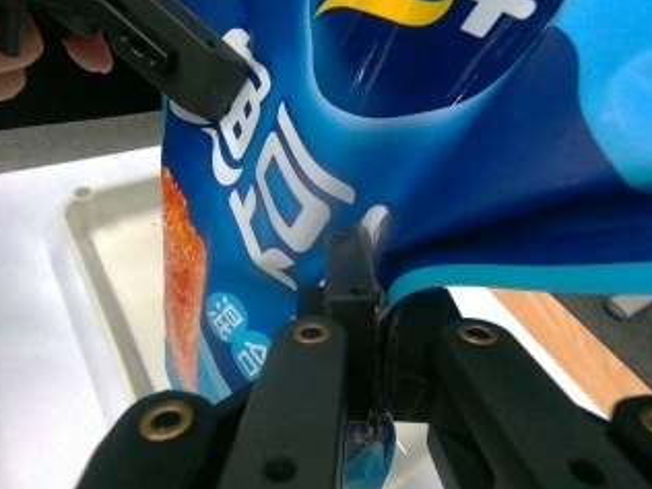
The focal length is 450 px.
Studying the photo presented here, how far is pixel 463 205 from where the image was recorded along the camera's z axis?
7.4 centimetres

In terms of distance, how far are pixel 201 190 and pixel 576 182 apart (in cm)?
10.6

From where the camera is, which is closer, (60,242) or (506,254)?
(506,254)

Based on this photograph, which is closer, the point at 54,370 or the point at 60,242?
the point at 54,370

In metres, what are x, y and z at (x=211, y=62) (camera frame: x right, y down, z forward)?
(-0.029, -0.046, 0.114)

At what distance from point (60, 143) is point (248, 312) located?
51.01 inches

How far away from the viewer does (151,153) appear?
47.6 centimetres

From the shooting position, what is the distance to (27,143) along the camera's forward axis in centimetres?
116.9

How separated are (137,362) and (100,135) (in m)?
1.111

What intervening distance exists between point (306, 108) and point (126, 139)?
127.7 cm

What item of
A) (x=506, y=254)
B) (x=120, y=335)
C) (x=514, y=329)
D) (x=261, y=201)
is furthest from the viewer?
(x=514, y=329)

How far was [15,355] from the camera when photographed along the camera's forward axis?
0.312 meters

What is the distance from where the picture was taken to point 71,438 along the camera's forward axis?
0.931 ft

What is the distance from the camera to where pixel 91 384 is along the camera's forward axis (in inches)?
12.14

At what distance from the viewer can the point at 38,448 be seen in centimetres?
27.6

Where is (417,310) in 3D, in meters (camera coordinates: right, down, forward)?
(0.017, 0.012, 0.083)

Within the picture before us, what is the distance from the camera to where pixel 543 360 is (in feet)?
1.282
